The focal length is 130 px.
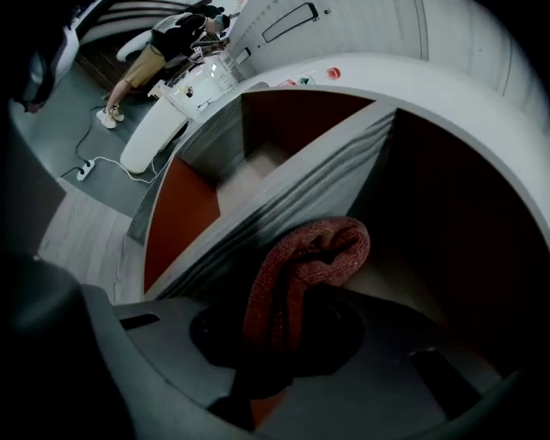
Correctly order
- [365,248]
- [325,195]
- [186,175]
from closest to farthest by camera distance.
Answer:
1. [325,195]
2. [365,248]
3. [186,175]

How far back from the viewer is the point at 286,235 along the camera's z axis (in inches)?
3.02

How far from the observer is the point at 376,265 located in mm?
117

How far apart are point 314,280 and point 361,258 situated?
0.037 metres

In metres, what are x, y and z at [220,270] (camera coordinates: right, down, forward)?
(-0.029, 0.029, 0.063)

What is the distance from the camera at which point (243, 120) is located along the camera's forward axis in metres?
0.262

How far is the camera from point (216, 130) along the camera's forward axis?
0.827 ft

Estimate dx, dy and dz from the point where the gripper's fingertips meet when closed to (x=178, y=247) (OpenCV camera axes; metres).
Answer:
(-0.111, -0.016, 0.026)

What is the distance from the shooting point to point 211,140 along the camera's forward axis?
0.866 ft

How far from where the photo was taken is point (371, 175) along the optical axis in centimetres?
6.5

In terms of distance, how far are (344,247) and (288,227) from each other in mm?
42

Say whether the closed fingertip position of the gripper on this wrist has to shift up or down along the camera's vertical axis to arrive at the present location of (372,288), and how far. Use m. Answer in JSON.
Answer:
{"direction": "down", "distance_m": 0.025}

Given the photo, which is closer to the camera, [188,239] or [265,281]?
[265,281]

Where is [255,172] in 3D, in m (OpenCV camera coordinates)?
(-0.045, -0.099, 0.281)

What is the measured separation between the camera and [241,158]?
0.331 meters

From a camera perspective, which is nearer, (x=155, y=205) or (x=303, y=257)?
(x=303, y=257)

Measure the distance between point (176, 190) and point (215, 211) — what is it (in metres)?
0.093

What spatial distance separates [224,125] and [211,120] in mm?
32

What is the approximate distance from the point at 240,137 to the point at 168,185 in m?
0.205

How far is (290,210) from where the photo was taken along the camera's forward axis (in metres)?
0.055

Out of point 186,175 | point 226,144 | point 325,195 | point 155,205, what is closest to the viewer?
point 325,195

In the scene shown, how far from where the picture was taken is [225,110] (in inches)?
9.02

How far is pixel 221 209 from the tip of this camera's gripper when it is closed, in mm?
225

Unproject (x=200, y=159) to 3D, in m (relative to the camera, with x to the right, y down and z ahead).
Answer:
(-0.187, -0.142, 0.282)

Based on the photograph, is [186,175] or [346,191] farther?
[186,175]

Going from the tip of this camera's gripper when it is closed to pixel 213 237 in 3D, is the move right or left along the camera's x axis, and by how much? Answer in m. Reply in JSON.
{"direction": "left", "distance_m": 0.019}
